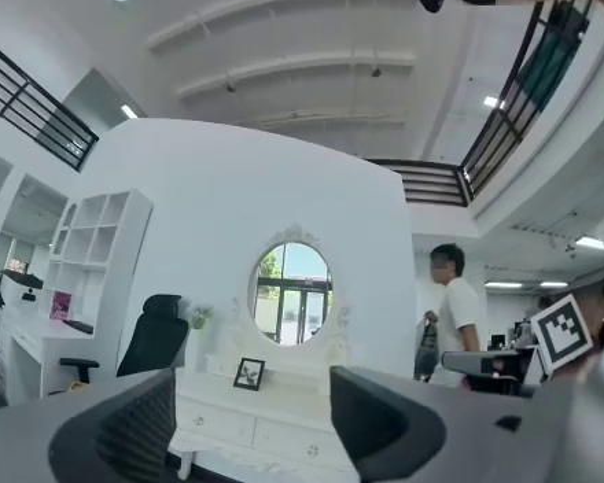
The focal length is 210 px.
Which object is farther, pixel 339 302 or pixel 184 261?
pixel 184 261

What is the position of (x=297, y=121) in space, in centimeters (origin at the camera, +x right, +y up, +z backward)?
(-3.0, 308.1, -505.6)

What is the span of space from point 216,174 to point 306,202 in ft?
2.610

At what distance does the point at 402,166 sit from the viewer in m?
3.052

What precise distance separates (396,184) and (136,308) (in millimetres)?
2030

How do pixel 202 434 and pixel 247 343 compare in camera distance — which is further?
pixel 247 343

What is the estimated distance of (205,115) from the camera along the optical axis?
488.1 cm

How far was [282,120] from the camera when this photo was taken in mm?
5051

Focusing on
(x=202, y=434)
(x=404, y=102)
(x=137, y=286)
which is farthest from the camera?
(x=404, y=102)

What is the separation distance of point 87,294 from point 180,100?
5.605m

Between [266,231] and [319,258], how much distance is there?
363 millimetres

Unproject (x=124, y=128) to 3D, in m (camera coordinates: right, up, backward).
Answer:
(-2.623, 1.885, -2.313)

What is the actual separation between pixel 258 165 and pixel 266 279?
883 millimetres

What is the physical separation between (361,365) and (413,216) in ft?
6.661

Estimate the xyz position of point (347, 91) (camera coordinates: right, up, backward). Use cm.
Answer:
(115.8, 341.7, -434.3)

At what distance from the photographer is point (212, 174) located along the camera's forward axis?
1555 mm

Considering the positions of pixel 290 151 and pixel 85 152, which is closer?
pixel 290 151

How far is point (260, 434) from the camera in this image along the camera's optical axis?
517 mm

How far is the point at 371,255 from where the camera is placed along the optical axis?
1163 millimetres

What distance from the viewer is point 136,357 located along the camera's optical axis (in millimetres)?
894

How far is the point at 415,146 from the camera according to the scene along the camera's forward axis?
5100 mm

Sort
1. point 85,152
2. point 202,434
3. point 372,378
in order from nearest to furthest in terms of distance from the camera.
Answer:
point 372,378 < point 202,434 < point 85,152

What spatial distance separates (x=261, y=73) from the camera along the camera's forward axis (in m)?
4.043
